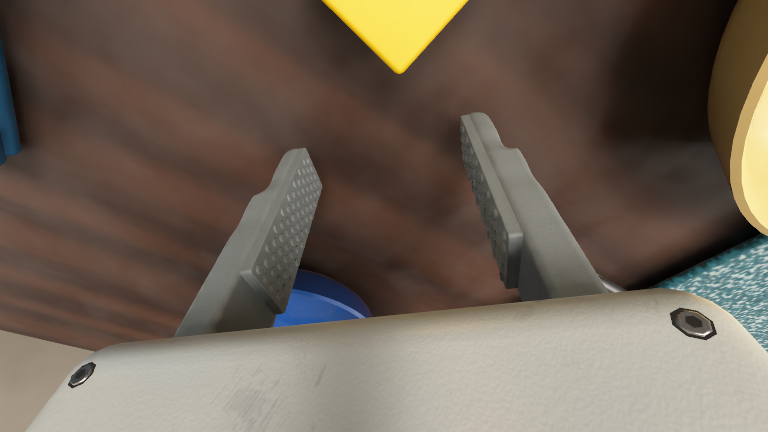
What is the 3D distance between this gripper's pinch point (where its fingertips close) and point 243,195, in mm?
86

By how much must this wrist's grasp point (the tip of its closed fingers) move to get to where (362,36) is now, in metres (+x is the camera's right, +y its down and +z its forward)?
(-0.006, -0.015, -0.062)

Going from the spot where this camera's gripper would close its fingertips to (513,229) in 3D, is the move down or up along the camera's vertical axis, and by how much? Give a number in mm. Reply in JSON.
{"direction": "down", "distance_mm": 35}

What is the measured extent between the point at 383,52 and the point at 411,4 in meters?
0.013

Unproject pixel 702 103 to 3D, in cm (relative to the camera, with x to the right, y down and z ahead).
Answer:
(13.7, -4.8, 13.2)

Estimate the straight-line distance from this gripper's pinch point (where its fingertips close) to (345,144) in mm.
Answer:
21

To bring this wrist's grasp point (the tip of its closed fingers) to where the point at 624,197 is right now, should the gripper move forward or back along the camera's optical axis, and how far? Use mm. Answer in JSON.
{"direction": "forward", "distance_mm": 23}

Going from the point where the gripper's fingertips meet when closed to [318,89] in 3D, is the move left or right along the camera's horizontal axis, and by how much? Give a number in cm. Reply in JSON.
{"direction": "left", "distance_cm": 2.9}

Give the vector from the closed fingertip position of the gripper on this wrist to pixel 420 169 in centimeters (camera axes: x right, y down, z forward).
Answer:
(1.8, 0.8, 1.5)

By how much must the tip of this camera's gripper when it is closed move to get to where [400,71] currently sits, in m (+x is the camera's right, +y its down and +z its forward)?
(0.004, -0.008, -0.056)

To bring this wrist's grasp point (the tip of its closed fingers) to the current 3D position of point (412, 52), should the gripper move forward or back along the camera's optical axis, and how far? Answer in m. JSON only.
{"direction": "back", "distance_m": 0.060}

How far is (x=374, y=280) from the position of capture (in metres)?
0.219

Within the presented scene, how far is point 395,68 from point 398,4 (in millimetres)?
15

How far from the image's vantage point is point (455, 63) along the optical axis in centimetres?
12.4

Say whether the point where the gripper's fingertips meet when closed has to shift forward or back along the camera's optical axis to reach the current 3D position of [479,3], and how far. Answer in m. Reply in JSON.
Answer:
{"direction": "back", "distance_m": 0.032}

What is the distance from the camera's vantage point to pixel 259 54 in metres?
0.123

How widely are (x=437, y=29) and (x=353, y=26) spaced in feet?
0.071

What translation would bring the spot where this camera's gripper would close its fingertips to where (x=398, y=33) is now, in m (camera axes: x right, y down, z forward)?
(0.003, -0.015, -0.063)

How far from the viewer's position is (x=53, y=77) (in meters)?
0.131

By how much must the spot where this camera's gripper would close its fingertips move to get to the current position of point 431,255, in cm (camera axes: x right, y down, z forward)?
(3.0, 5.8, 5.8)
